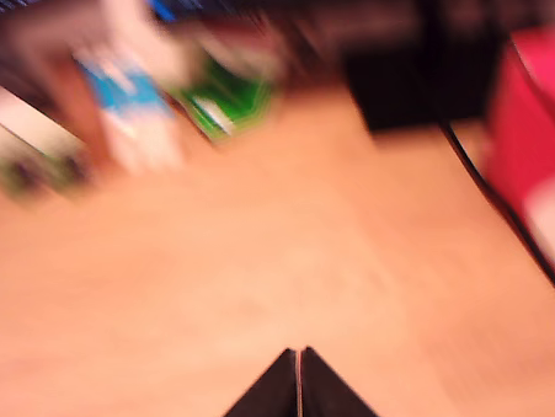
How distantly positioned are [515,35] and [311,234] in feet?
1.226

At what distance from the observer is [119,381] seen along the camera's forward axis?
35.8 centimetres

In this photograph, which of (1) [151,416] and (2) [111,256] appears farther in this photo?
(2) [111,256]

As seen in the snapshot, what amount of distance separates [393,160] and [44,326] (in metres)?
0.323

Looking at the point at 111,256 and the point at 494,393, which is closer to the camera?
the point at 494,393

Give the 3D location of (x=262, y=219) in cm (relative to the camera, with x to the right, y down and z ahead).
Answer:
(-1.2, 0.9, 46.7)

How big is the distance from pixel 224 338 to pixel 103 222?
0.558 feet

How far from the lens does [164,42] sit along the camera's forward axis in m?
0.602

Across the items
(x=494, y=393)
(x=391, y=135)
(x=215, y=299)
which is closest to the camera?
(x=494, y=393)

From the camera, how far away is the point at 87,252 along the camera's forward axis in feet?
1.483

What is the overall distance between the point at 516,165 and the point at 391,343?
17.0 centimetres

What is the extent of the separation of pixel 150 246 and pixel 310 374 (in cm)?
35.7

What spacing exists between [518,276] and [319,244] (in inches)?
5.83

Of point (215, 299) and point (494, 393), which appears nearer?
point (494, 393)

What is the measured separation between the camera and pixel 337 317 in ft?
1.258

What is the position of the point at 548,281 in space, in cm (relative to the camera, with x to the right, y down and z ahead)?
(19.3, 5.2, 39.3)

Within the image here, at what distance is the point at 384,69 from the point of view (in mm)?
620

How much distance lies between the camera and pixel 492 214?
1.473 ft

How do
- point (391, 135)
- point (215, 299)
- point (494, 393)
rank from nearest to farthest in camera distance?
point (494, 393) → point (215, 299) → point (391, 135)

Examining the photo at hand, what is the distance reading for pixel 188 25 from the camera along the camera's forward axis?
0.473 m

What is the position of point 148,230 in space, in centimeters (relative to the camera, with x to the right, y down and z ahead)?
(-10.8, 1.9, 46.7)

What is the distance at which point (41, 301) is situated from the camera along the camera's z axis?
41.6 cm

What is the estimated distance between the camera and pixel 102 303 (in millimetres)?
410
